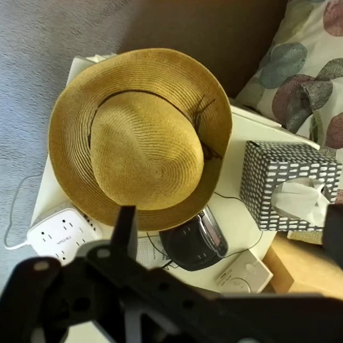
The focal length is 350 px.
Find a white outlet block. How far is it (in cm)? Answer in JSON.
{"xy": [65, 233], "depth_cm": 63.2}
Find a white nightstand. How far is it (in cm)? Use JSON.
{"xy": [236, 124], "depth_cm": 61.1}
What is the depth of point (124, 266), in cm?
10.8
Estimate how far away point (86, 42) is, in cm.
120.4
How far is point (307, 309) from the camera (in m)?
0.091
